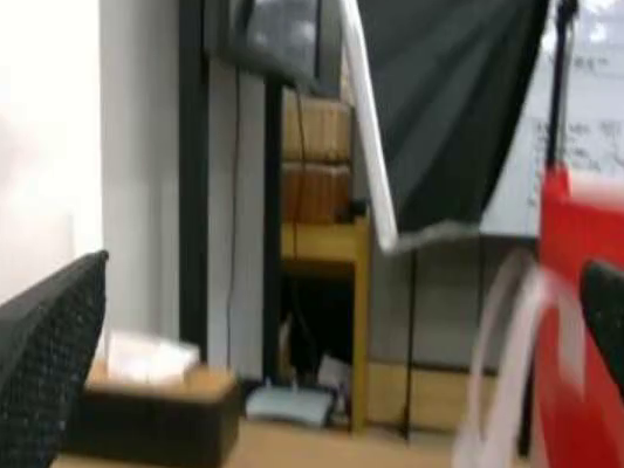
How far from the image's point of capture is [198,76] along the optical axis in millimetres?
923

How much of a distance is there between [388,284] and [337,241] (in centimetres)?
45.6

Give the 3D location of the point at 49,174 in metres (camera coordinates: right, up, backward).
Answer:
(-0.401, 0.068, -0.855)

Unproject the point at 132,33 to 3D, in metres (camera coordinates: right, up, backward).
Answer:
(-0.286, 0.240, -0.900)

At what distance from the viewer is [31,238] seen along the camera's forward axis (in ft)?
2.673

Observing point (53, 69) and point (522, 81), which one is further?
point (522, 81)

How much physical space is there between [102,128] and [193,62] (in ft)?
0.557

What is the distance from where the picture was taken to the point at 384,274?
107.52 inches

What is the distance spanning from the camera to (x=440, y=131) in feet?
3.323

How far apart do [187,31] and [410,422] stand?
2.204 m

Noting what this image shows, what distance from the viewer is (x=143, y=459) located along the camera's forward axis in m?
0.691

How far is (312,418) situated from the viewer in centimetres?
135.6

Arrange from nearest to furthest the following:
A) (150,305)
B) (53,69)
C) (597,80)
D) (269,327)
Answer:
(53,69)
(150,305)
(269,327)
(597,80)

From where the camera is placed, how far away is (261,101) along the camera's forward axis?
1391 millimetres

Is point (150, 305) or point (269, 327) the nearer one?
point (150, 305)

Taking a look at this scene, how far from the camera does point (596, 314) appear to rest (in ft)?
0.388

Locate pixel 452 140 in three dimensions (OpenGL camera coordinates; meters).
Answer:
(0.250, 0.125, -1.031)

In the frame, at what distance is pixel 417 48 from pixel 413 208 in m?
0.212

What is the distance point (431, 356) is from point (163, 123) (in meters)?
2.006

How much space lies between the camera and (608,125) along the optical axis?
2254 millimetres

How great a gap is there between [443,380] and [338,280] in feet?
2.062

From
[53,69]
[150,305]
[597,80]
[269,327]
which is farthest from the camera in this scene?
[597,80]
